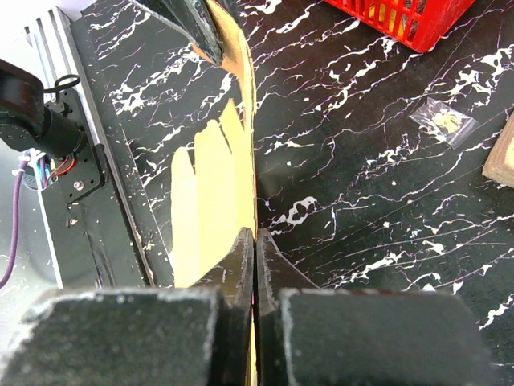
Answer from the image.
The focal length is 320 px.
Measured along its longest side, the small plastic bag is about 6.1 centimeters.
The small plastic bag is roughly 3.7 centimeters across.
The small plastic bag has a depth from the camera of 35.0 centimeters.
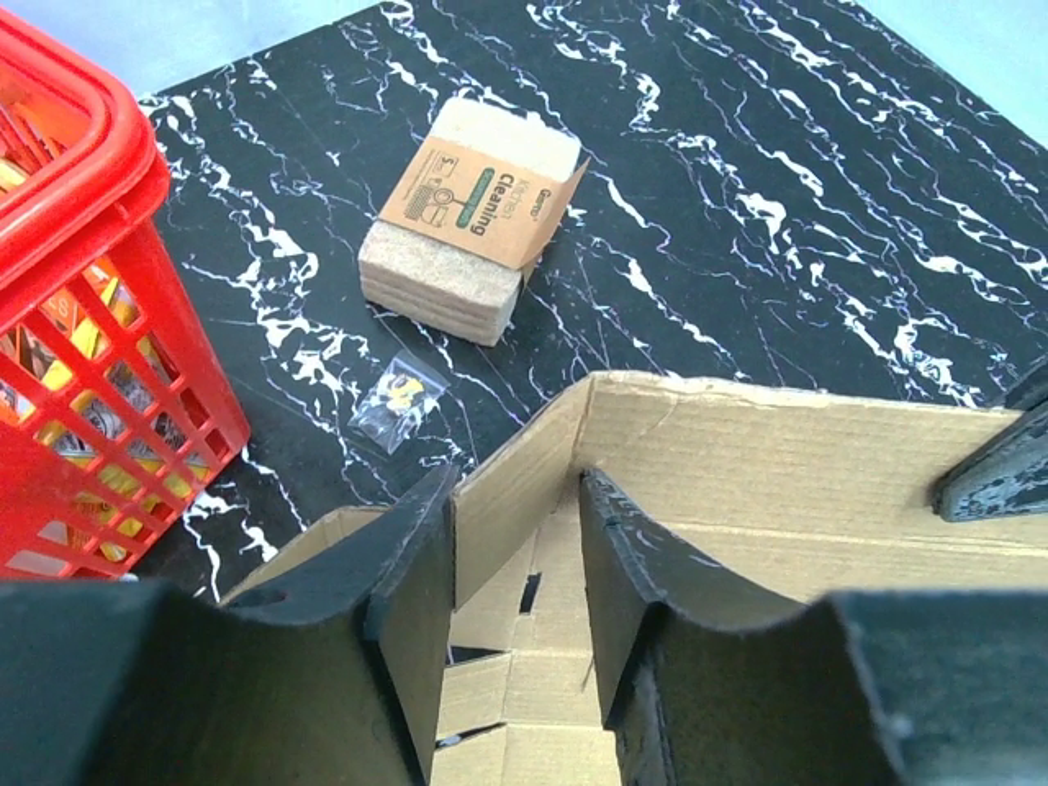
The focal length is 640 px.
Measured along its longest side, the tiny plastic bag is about 5.7 centimeters.
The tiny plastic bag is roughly 3.8 centimeters across.
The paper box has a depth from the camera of 14.5 centimeters.
